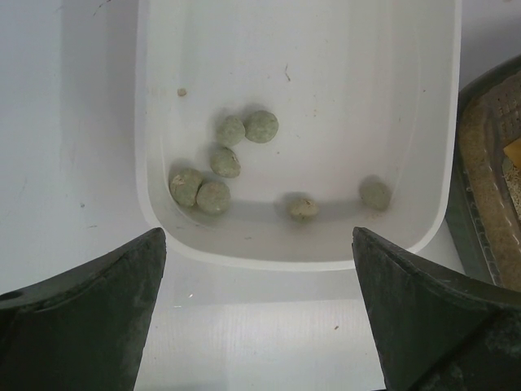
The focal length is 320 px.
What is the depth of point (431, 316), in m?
0.081
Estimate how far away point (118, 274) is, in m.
0.100
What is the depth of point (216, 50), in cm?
31.8
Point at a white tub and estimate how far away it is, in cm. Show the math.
Position in the image: (284, 259)
Edges: (135, 135), (454, 135)
Span in pixels = 454 - 135 = 319 px
Real span ≈ 27.8 cm
Depth = focal length * real span / span in pixels = 320 * 27.8 / 319 = 27.9 cm
